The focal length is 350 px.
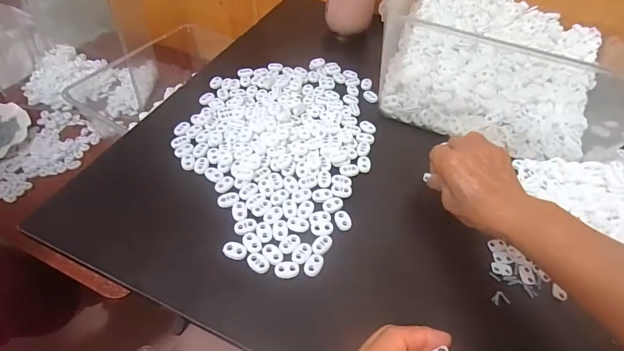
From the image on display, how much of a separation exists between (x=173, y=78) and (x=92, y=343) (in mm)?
832

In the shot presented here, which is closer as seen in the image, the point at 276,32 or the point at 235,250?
the point at 235,250

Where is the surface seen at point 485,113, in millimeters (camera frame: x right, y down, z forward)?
(227, -81, 462)

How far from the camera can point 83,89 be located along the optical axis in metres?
0.79

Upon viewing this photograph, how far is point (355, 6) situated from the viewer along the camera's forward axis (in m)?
0.55

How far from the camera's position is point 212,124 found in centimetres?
43.8

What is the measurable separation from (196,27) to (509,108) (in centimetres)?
64.1

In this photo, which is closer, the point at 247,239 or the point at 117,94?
the point at 247,239

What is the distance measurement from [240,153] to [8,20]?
1.19m

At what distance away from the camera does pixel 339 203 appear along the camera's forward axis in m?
0.37

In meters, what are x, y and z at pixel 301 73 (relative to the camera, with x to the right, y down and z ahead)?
(-0.016, -0.151, 0.519)

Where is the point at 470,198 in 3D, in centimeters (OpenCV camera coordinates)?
(14.1, 2.0, 31.4)

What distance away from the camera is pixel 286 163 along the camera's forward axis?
0.40 meters

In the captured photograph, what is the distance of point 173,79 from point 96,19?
1.438 feet

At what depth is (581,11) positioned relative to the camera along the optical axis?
533 millimetres

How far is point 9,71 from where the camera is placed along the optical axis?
99.6 centimetres

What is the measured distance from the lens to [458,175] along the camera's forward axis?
0.32m

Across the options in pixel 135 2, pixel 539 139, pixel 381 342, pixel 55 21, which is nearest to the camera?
pixel 381 342

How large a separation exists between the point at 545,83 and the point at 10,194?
881 mm

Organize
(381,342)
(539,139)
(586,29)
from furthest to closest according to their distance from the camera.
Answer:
(586,29) → (539,139) → (381,342)

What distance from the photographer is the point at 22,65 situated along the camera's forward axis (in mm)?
1022

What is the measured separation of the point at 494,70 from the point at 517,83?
3.4cm

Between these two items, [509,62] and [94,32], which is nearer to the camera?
[509,62]
